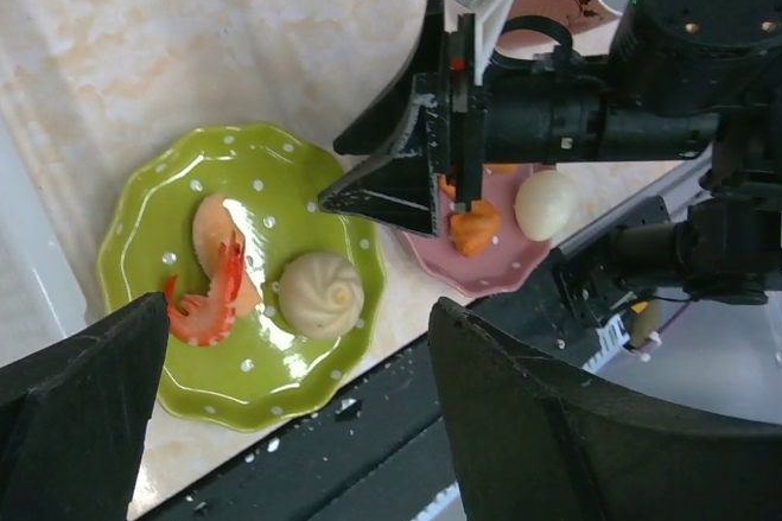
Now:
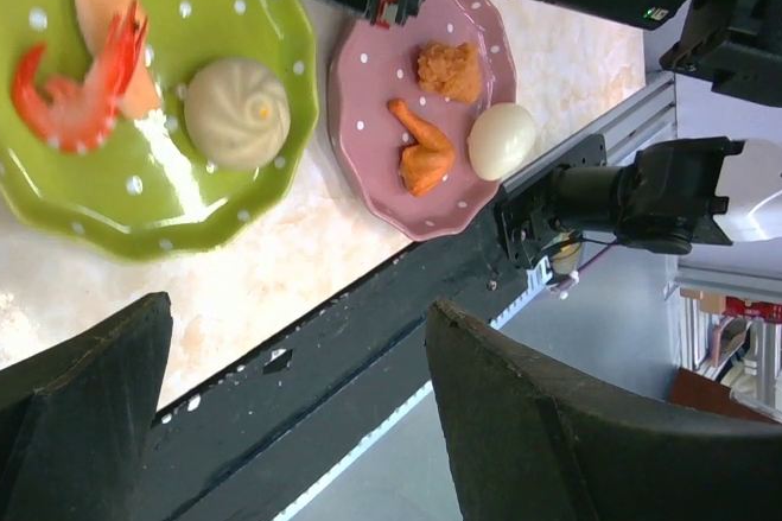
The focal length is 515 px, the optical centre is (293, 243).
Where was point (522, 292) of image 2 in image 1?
[596, 352]
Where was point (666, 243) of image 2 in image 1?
[738, 297]
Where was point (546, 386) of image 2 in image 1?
on the gripper
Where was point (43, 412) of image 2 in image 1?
on the gripper
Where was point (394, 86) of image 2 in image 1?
hidden
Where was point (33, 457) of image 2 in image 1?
on the gripper
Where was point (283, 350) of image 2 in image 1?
[352, 400]
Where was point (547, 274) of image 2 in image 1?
[623, 336]
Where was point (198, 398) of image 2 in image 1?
[277, 440]
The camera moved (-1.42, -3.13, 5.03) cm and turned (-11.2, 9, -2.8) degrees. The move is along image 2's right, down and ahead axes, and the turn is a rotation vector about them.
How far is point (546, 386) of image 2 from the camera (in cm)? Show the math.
Same point in image 1: it moves with the camera, so can't triangulate
Depth ≈ 8.3 cm
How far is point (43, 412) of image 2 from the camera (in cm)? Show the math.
Same point in image 1: it moves with the camera, so can't triangulate
Depth ≈ 7.5 cm
